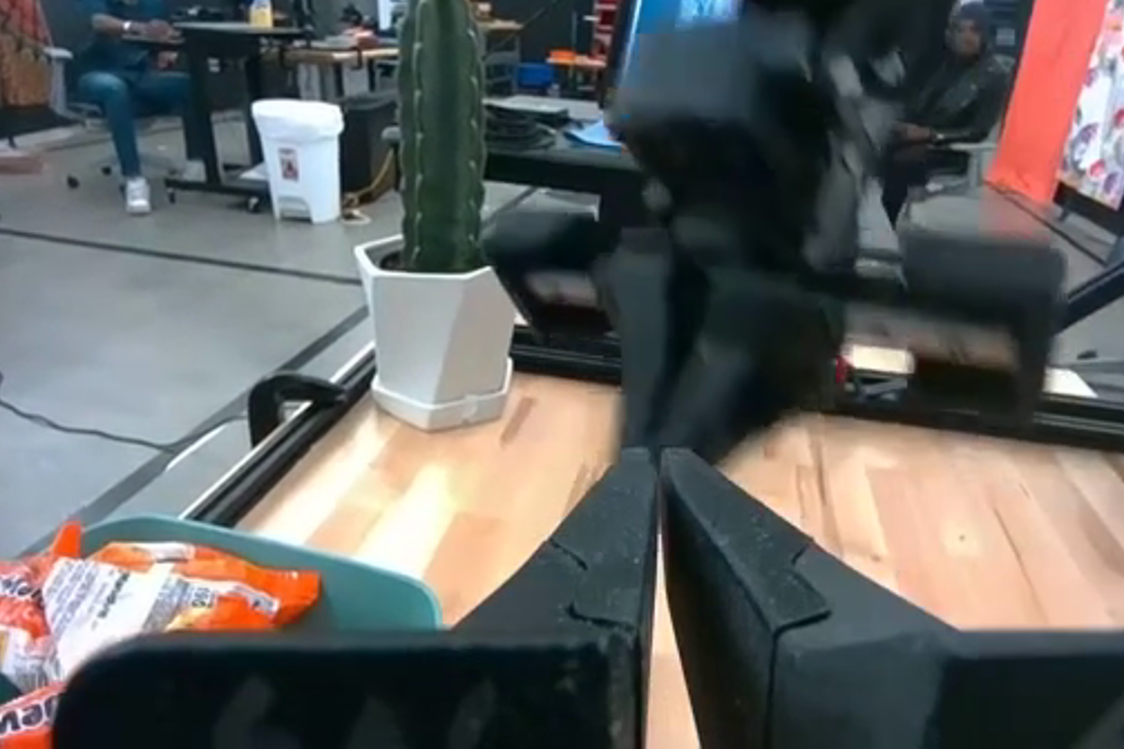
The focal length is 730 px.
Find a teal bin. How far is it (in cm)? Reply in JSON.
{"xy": [374, 600], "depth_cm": 35.7}
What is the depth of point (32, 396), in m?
2.191
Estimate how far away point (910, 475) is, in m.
0.597
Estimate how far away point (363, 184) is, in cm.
396.4
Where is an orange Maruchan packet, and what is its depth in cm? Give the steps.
Location: (280, 591)
Opposite edges: (98, 552), (313, 602)
Apparent size = sqrt((313 - 98)^2 + (602 - 552)^2) = 221 px
True size ≈ 10.1 cm
Distance = focal length * true size / apparent size = 730 * 10.1 / 221 = 33.4 cm
